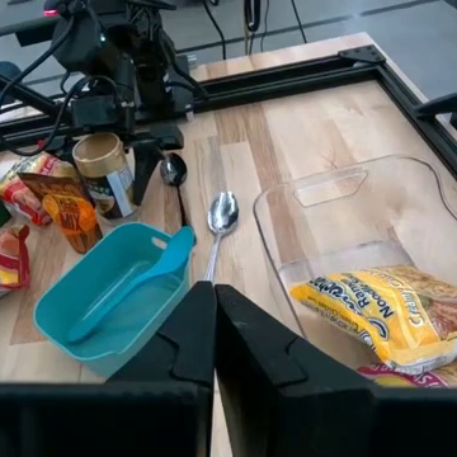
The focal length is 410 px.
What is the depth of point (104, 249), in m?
0.455
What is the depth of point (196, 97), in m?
0.709
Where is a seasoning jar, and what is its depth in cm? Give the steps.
Pixel: (98, 154)
Edge pixels: (86, 185), (130, 169)
Span in the image = √((130 - 86)² + (185 - 169)²) = 47 px
Real span ≈ 5.7 cm
Distance from the camera = focal length × real span / span in the image = 410 × 5.7 / 47 = 49.7 cm
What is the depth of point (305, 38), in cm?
266.8
